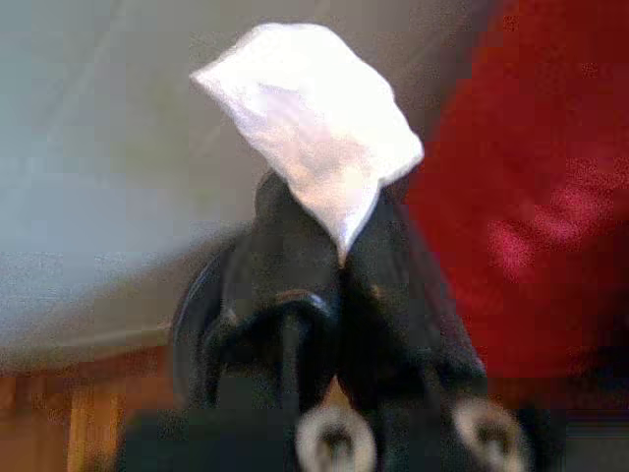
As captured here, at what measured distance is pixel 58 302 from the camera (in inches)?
19.30

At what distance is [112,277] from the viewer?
473 mm

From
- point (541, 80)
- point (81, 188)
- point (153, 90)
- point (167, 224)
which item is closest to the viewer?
point (541, 80)

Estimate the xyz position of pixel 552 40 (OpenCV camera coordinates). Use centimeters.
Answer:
(12.9, -10.2, 21.0)

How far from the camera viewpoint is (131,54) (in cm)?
26.3

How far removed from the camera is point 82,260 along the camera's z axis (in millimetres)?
432

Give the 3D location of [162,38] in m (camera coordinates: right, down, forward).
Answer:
(-0.097, -0.127, 0.260)

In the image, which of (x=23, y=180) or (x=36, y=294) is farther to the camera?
(x=36, y=294)

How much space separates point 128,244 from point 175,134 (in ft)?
0.543

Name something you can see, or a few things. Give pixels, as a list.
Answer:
- white tissue [315, 119]

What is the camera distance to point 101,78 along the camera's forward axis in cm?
27.2

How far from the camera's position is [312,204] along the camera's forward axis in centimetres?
6.2

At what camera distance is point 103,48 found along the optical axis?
0.841ft

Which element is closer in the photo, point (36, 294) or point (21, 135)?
point (21, 135)

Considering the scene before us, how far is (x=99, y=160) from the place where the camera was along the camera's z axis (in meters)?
0.328

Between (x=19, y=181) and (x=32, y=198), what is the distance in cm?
2.1

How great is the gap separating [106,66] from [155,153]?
0.276ft
